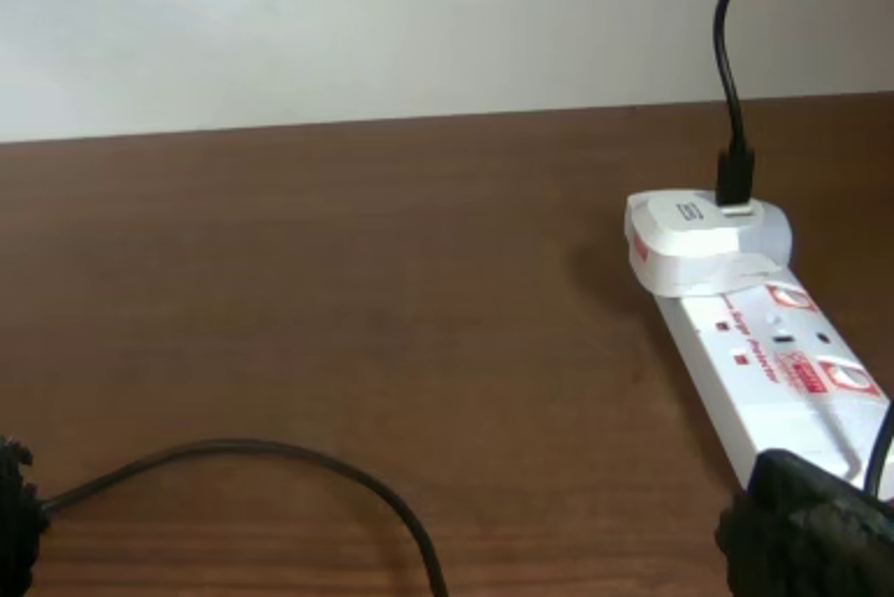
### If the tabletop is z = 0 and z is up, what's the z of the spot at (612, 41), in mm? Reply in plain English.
Its height is 55 millimeters.

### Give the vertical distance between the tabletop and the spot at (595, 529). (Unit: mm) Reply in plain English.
Its height is 0 millimeters.

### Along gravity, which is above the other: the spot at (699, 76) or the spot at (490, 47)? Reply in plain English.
It's the spot at (490, 47).

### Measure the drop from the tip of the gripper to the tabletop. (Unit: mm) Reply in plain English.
The tips are 170 millimeters up.

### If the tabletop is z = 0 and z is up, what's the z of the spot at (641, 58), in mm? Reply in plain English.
It's 39 millimeters up.

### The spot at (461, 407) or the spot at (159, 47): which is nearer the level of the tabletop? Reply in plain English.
The spot at (461, 407) is lower.

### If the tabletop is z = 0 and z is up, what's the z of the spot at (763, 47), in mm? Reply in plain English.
It's 43 millimeters up.

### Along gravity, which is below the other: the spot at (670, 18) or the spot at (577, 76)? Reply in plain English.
The spot at (577, 76) is lower.

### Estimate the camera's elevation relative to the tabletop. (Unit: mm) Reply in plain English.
The camera is at 246 millimeters.

